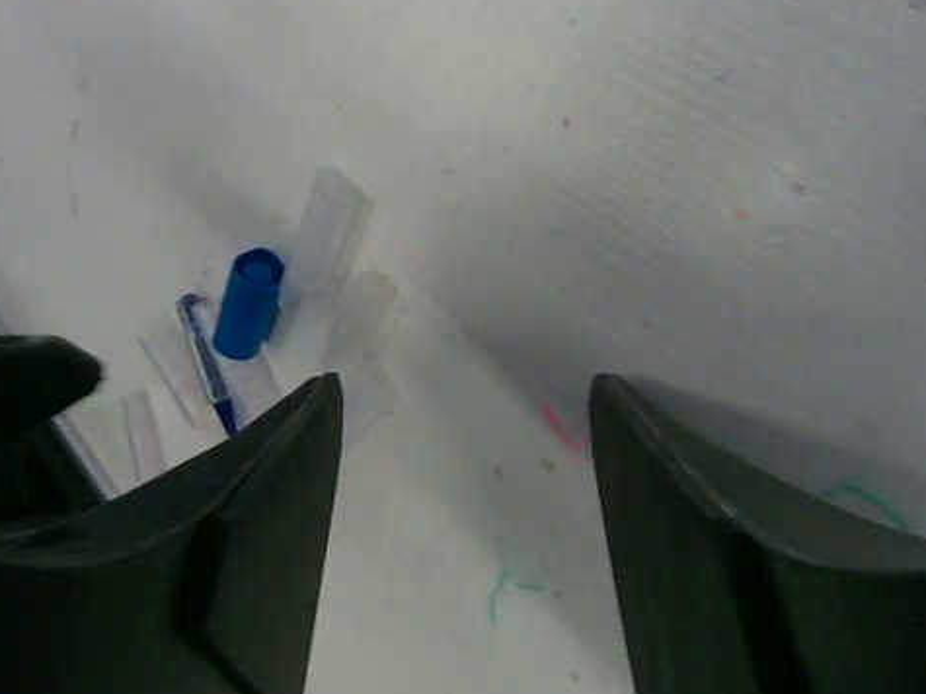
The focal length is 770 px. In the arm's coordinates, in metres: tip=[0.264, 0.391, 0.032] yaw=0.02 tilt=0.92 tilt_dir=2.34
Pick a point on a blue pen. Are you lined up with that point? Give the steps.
Blue pen: pixel (219, 410)
Where the gripper would land, going straight down: (525, 334)
Gap right in the image ~ -0.122 m
Gap up in the image ~ -0.055 m
Image right, in the arm's axes = (cos(yaw), sin(yaw)) = (cos(0.02), sin(0.02)) = (1.000, 0.020)
Image up, in the arm's axes = (-sin(yaw), cos(yaw)) = (-0.020, 1.000)
Move = gap right * image right + gap up * image up = -0.122 * (1.000, 0.020) + (-0.055) * (-0.020, 1.000) = (-0.121, -0.057) m
Target = tip + move = (0.264, 0.391) + (-0.121, -0.057) = (0.143, 0.334) m
Distance to move = sqrt((-0.121)**2 + (-0.057)**2) = 0.134 m
Lined up (within 0.02 m)? 0.134 >= 0.02, so no
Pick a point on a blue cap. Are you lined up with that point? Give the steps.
Blue cap: pixel (250, 299)
Where the gripper would land, going straight down: (525, 334)
Gap right in the image ~ -0.086 m
Gap up in the image ~ -0.007 m, after correcting for the viewing angle (in raw pixels, the point is above the landing spot)
Image right, in the arm's axes = (cos(yaw), sin(yaw)) = (cos(0.02), sin(0.02)) = (1.000, 0.020)
Image up, in the arm's axes = (-sin(yaw), cos(yaw)) = (-0.020, 1.000)
Move = gap right * image right + gap up * image up = -0.086 * (1.000, 0.020) + (-0.007) * (-0.020, 1.000) = (-0.086, -0.009) m
Target = tip + move = (0.264, 0.391) + (-0.086, -0.009) = (0.178, 0.382) m
Distance to move = sqrt((-0.086)**2 + (-0.009)**2) = 0.086 m
Lined up (within 0.02 m)? 0.086 >= 0.02, so no
